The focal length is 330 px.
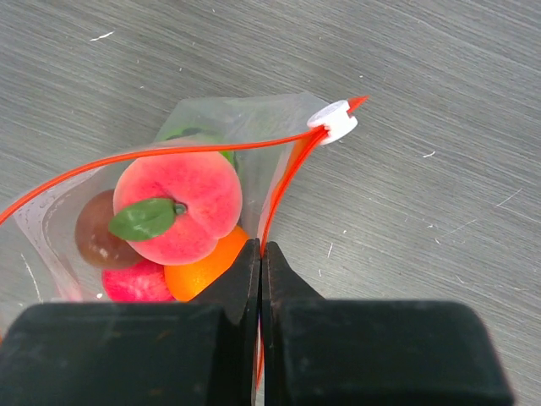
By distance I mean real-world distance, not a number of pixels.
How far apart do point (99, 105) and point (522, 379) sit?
535 millimetres

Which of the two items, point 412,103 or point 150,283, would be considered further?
point 412,103

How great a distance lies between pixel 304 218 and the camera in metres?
0.34

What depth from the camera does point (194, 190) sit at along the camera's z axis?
0.654 ft

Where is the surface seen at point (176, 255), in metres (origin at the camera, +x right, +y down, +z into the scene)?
(-0.054, 0.029, 0.201)

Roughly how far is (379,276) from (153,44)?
327mm

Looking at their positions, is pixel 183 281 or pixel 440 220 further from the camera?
pixel 440 220

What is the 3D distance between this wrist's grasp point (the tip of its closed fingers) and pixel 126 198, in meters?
0.09

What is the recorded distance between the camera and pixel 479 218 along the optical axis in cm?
33.4

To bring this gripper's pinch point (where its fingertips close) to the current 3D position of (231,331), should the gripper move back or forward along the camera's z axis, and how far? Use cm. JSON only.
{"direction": "back", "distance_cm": 10.4}

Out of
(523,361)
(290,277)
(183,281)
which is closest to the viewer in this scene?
(290,277)

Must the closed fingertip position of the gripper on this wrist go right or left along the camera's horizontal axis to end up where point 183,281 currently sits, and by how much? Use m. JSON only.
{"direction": "left", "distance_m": 0.052}

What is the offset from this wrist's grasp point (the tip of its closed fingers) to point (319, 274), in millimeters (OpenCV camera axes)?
(58, 54, 201)

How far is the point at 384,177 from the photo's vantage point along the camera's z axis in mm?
332

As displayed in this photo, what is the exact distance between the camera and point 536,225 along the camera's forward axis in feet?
1.09

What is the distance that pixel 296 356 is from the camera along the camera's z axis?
0.106 ft

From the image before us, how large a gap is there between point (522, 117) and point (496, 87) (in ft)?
0.13

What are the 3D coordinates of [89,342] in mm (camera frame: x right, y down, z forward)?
(-17, 13, 32)

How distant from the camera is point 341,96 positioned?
0.32 metres

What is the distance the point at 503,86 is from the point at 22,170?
491mm

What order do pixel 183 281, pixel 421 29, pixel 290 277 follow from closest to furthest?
pixel 290 277
pixel 183 281
pixel 421 29

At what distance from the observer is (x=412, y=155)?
32.7cm

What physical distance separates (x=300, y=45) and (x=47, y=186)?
298 millimetres

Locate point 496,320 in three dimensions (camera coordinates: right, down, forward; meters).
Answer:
(0.246, 0.121, 0.350)

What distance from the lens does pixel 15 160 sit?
1.136ft

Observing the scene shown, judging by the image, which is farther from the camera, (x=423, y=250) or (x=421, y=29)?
(x=423, y=250)

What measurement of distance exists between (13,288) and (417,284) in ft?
1.46
